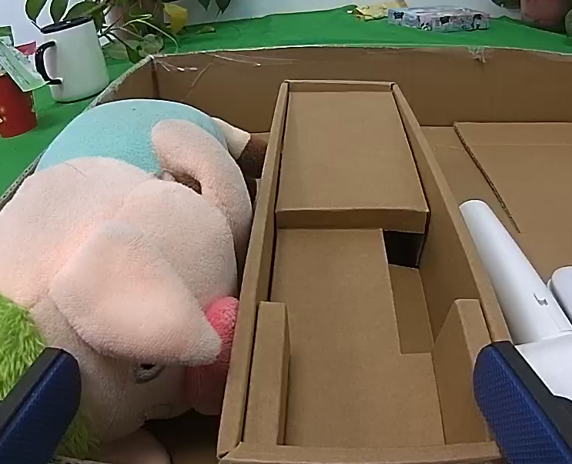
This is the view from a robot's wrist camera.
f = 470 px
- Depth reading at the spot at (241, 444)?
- 101 millimetres
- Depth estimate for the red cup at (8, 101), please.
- 480 millimetres
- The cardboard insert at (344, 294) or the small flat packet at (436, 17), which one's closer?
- the cardboard insert
